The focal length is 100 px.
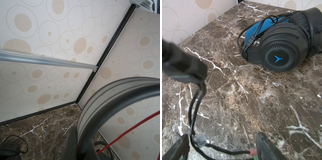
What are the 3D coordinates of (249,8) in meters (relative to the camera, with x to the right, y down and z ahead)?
(0.032, -0.343, 0.528)

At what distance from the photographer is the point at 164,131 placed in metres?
0.236

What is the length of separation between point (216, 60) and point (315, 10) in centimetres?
27.6

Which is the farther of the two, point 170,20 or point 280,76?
point 170,20

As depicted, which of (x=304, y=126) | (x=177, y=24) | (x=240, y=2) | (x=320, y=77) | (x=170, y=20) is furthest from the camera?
(x=240, y=2)

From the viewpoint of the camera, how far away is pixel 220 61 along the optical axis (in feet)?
1.134

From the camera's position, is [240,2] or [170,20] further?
[240,2]

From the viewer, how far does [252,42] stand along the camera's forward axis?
25.9cm

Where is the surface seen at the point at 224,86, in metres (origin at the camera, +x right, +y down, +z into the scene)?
(-0.052, 0.017, 0.287)

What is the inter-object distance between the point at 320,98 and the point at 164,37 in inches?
26.78

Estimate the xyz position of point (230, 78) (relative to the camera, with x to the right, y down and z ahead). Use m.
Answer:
(-0.037, -0.003, 0.299)

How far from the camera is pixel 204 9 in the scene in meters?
0.547

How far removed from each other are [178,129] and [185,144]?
8.21 inches

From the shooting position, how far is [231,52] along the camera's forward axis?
36.5 centimetres

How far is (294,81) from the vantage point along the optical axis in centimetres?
26.3

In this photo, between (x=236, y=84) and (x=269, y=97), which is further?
(x=236, y=84)

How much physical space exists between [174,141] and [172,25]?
0.535 meters

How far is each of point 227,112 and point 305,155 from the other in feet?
0.514

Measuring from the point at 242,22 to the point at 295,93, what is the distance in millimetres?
365

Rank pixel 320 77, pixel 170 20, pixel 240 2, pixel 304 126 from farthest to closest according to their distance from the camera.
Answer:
pixel 240 2 > pixel 170 20 > pixel 320 77 > pixel 304 126

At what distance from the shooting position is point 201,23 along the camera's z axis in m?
0.572

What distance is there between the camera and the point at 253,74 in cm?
29.3

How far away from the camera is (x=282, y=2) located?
48.7 cm
